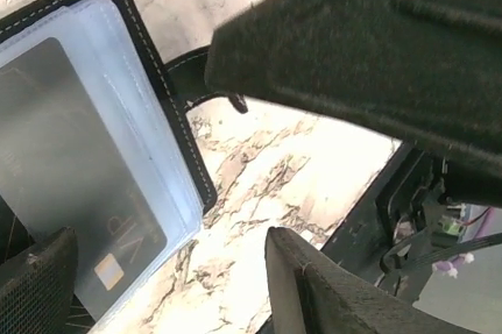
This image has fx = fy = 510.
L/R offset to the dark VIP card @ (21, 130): 0.044 metres left.
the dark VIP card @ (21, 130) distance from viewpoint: 0.150 metres.
